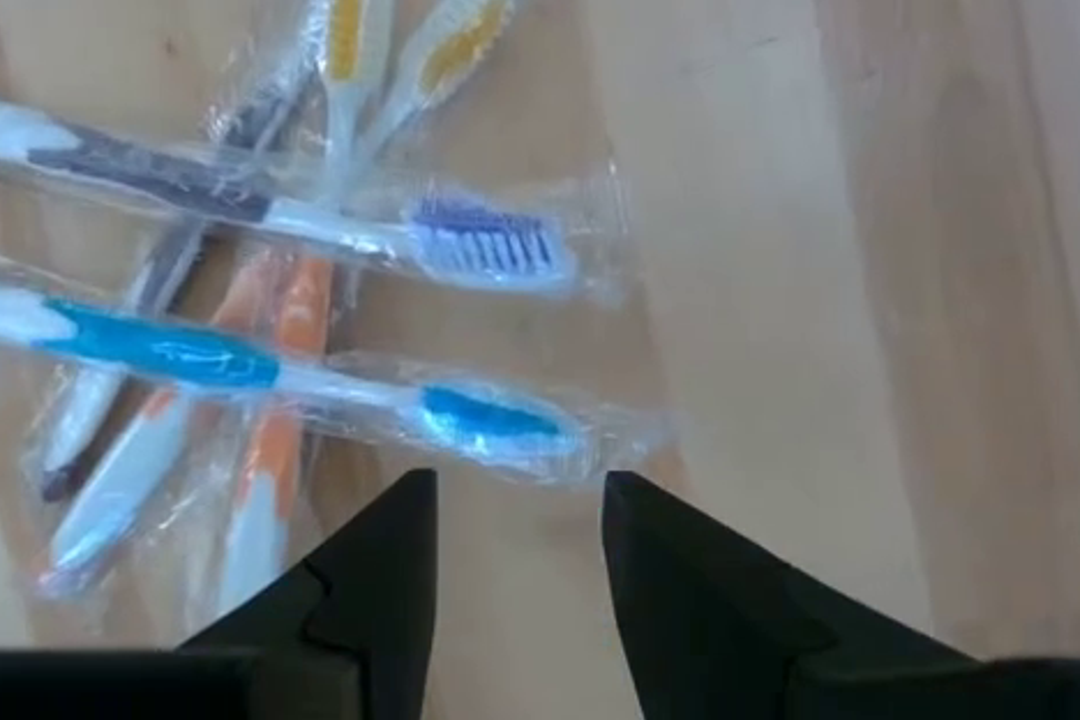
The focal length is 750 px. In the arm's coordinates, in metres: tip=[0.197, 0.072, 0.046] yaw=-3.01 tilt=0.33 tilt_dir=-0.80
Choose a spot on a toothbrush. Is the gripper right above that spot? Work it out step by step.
Toothbrush: at (478, 250)
Where the gripper would land: (539, 458)
Offset right in the picture: about -0.010 m
Offset up in the picture: about 0.037 m
Picture right, in the arm's axes = (cos(yaw), sin(yaw)) = (cos(-3.01), sin(-3.01)) = (-0.991, -0.131)
Picture up, in the arm's axes = (-sin(yaw), cos(yaw)) = (0.131, -0.991)
Move = offset right * picture right + offset up * picture up = -0.010 * (-0.991, -0.131) + 0.037 * (0.131, -0.991) = (0.015, -0.035) m
Goal = tip + move = (0.197, 0.072) + (0.015, -0.035) = (0.212, 0.037) m
Length of the move = sqrt(0.015^2 + (-0.035)^2) = 0.038 m
Lined up (within 0.02 m)? 0.038 >= 0.02, so no
